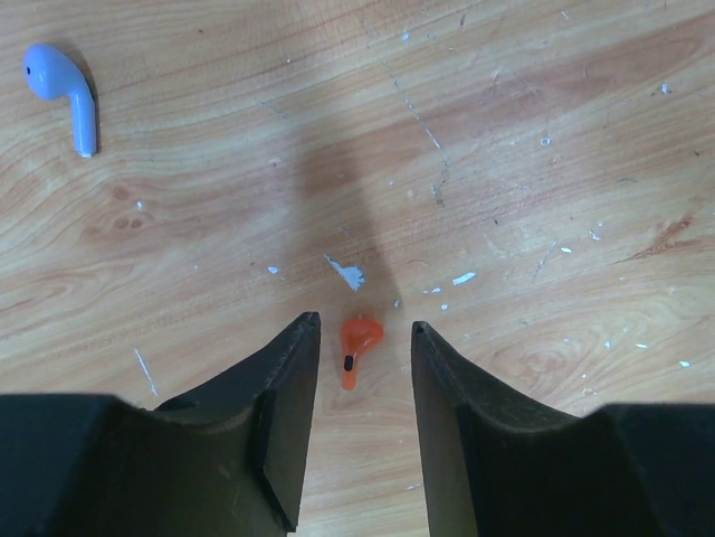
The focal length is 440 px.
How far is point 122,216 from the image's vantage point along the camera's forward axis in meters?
0.153

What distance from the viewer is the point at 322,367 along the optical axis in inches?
6.91

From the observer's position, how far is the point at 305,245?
0.157m

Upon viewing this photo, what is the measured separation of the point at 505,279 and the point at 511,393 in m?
0.083

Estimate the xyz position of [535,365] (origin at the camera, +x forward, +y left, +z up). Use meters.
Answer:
(0.175, -0.069, -0.037)

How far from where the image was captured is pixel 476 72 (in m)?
0.137

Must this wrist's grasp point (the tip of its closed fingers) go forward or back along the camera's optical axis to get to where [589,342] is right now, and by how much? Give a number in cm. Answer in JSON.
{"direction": "forward", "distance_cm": 2.2}

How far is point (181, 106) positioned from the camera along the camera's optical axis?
0.140 metres

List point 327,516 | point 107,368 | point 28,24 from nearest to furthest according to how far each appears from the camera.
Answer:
point 28,24 < point 107,368 < point 327,516

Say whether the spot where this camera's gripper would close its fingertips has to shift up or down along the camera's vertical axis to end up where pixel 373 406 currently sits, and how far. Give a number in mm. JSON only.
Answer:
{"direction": "down", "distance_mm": 38}

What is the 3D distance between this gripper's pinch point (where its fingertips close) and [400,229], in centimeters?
3.7

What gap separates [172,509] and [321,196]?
0.379 feet

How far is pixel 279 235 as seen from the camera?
0.156 m

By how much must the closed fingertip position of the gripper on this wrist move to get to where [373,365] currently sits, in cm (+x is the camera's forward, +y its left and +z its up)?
(2.6, -0.4, -1.9)

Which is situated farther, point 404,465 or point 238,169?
point 404,465

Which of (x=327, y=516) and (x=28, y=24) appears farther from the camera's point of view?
(x=327, y=516)

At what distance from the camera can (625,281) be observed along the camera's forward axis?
0.162m

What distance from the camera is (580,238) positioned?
0.156m

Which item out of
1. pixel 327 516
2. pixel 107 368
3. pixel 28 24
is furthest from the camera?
pixel 327 516

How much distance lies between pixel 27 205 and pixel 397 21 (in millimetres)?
140

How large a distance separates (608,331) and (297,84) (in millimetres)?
147

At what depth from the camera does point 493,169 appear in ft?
0.483

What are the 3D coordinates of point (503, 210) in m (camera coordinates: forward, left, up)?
(0.153, -0.049, 0.022)

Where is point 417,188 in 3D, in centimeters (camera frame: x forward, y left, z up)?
(15.0, -1.8, 2.9)

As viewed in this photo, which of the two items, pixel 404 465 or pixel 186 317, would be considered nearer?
pixel 186 317

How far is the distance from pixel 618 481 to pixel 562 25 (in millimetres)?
141

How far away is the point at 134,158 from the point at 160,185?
0.038 feet
